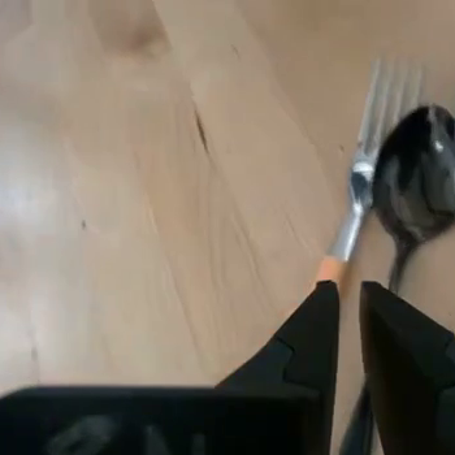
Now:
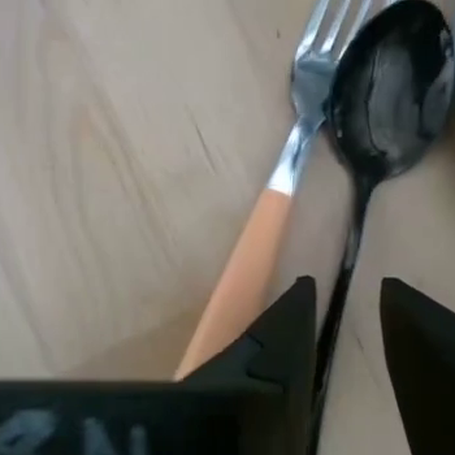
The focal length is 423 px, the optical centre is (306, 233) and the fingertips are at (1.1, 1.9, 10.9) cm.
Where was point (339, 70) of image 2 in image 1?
[379, 162]
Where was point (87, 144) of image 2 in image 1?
[224, 235]
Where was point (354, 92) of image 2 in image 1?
[389, 177]
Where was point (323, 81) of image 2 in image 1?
[369, 172]
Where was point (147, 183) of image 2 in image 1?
[256, 256]
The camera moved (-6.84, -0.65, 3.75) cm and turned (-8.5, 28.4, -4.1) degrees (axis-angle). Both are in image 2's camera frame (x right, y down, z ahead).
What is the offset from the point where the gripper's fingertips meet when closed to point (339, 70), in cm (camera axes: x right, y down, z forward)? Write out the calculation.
Same point in image 1: (379, 162)
Lens distortion: small
Corrected for the turn = (379, 162) rotated by (8.5, -28.4, 4.1) degrees = (170, 88)
Shift in x = 170 − 339 = -169 px
Pixels from centre = 170 − 306 = -136 px
Depth = (focal length × move right − pixels from centre × move ahead) ÷ shift = (423 × (-6.84) − (-136) × 3.75) ÷ (-169) = (-2893.32 − (-510)) ÷ (-169) = -2383.32 ÷ (-169) = 14.1 cm
Right of the camera = (x − centre x) × depth ÷ focal length = (339 − 306) × 14.1 ÷ 423 = 1.1 cm
Down from the camera = (y − centre y) × depth ÷ focal length = (70 − 233) × 14.1 ÷ 423 = -5.4 cm
Offset = (right, down, depth) − fingertips = (1.1, -5.4, 14.1) − (1.1, 1.9, 10.9) = (0.0, -7.3, 3.2) cm
If I closed now, would that point be between the fingertips? no
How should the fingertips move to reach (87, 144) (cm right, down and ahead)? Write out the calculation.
Same point in image 1: (224, 235)
Lens distortion: small
Corrected for the turn = (224, 235) rotated by (8.5, -28.4, 4.1) degrees = (-42, 146)
Shift in x = -42 − 87 = -129 px
Pixels from centre = -42 − 306 = -348 px
Depth = (focal length × move right − pixels from centre × move ahead) ÷ shift = (423 × (-6.84) − (-348) × 3.75) ÷ (-129) = (-2893.32 − (-1305)) ÷ (-129) = -1588.32 ÷ (-129) = 12.3 cm
Right of the camera = (x − centre x) × depth ÷ focal length = (87 − 306) × 12.3 ÷ 423 = -6.4 cm
Down from the camera = (y − centre y) × depth ÷ focal length = (144 − 233) × 12.3 ÷ 423 = -2.6 cm
Offset = (right, down, depth) − fingertips = (-6.4, -2.6, 12.3) − (1.1, 1.9, 10.9) = (-7.5, -4.5, 1.4) cm
If I closed now, would that point be between the fingertips? no
